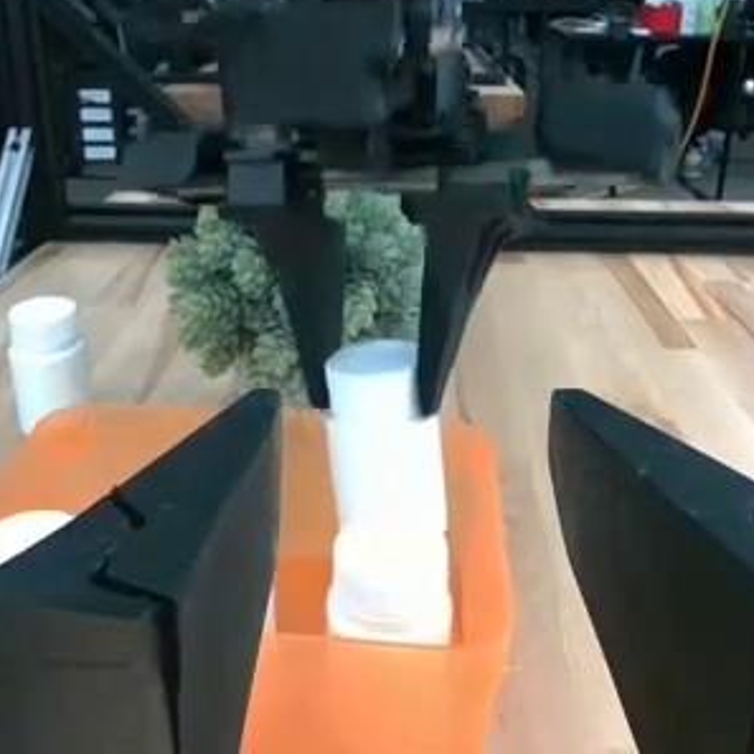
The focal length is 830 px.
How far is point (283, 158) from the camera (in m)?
0.276
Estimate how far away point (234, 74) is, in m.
0.234
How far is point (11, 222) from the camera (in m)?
0.725
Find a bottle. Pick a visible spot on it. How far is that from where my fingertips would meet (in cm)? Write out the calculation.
Where the fingertips would meet: at (434, 437), depth ~ 10.9 cm
Bottle: at (46, 343), depth ~ 43.4 cm
Ahead = object depth - fingertip depth = 43.4 - 10.9 = 32.5 cm
Right of the fingertips ~ -17.2 cm
Down from the fingertips ~ 0.6 cm
Straight-line distance = sqrt(ahead**2 + right**2 + down**2) = sqrt(32.5**2 + (-17.2)**2 + 0.6**2) = 36.8 cm
